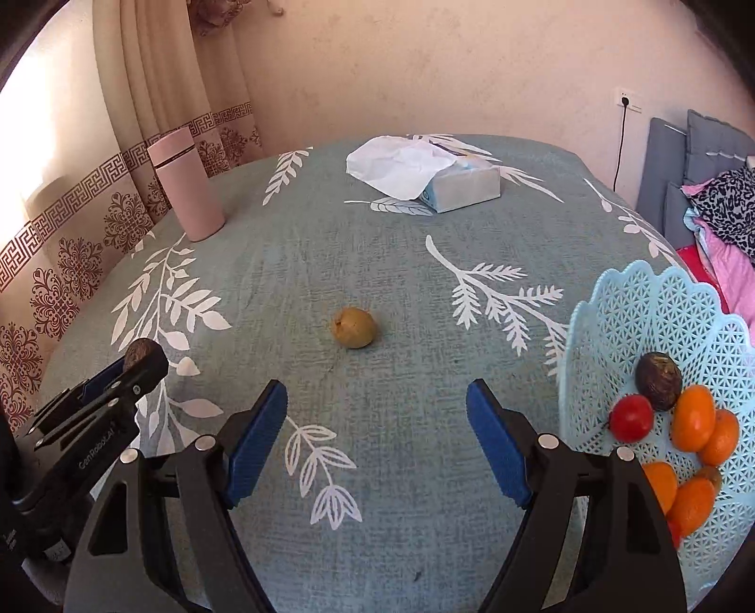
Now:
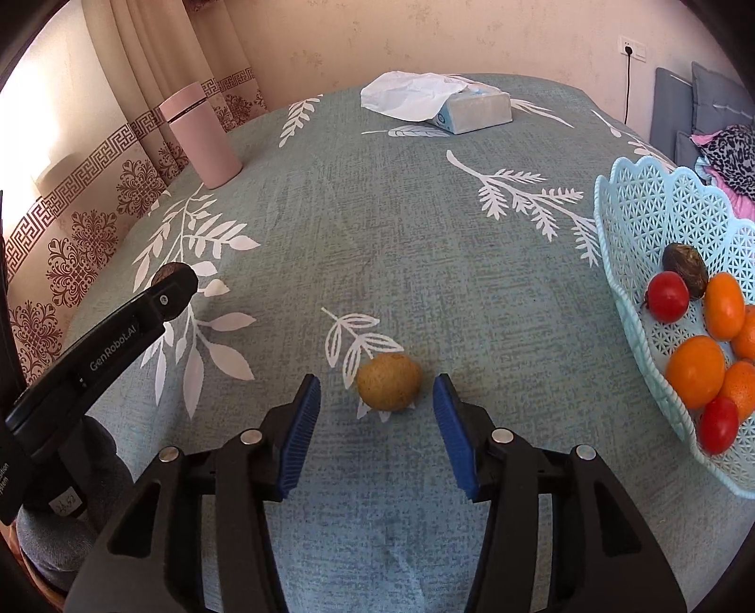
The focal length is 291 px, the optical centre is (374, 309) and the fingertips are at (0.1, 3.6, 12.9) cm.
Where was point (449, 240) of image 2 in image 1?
[413, 353]
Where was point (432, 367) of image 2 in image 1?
[381, 487]
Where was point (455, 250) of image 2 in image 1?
[418, 365]
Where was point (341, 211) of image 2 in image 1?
[312, 302]
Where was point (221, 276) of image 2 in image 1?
[192, 354]
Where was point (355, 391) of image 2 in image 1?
[309, 500]
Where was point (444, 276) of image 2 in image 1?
[404, 394]
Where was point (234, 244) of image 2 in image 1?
[207, 320]
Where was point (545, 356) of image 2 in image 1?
[491, 483]
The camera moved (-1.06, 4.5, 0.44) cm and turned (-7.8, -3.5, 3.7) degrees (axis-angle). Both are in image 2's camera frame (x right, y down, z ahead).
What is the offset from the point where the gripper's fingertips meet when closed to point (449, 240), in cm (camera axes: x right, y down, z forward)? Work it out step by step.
In image 1: (413, 353)
Lens distortion: small
Corrected for the turn = (413, 353) rotated by (7.8, 3.5, -3.7) degrees = (432, 310)
Parallax in y = 310 − 240 = 70 px
Pixels from centre = 310 − 309 = 1 px
Depth = (focal length × move down − pixels from centre × move ahead) / parallax = (291 × 4.5 − 1 × 0.44) / 70 = (1309.5 − 0.44) / 70 = 1309.06 / 70 = 18.7 cm
Right of the camera ≈ 5.1 cm
Down from the camera ≈ -4.6 cm
From the fingertips = (right, down, depth) − fingertips = (5.1, -4.6, 18.7) − (0.1, 3.6, 12.9) = (5.0, -8.2, 5.8) cm
Between the fingers? no
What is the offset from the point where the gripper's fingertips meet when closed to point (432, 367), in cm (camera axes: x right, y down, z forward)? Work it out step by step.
In image 1: (381, 487)
Lens distortion: too large to triangulate
Depth ≈ 13.6 cm
Right of the camera = (x − centre x) × depth / focal length = (432 − 374) × 13.6 / 291 = 2.7 cm
Down from the camera = (y − centre y) × depth / focal length = (367 − 309) × 13.6 / 291 = 2.7 cm
From the fingertips = (right, down, depth) − fingertips = (2.7, 2.7, 13.6) − (0.1, 3.6, 12.9) = (2.6, -0.9, 0.7) cm
Between the fingers? maybe
